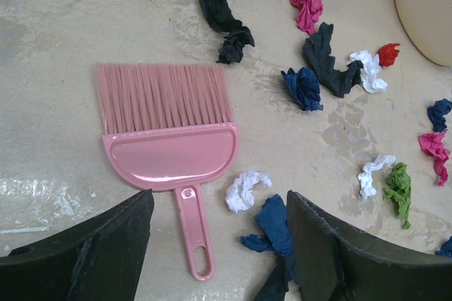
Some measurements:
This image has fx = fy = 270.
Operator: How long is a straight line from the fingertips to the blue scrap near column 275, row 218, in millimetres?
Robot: approx. 118 millimetres
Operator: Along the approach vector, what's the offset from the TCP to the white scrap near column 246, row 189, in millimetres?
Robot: approx. 63 millimetres
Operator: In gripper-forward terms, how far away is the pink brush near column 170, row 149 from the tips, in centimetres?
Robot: approx. 8.3 centimetres
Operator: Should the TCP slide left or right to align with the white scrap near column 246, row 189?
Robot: right
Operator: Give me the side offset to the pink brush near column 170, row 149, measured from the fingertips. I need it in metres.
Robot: left by 0.048 metres
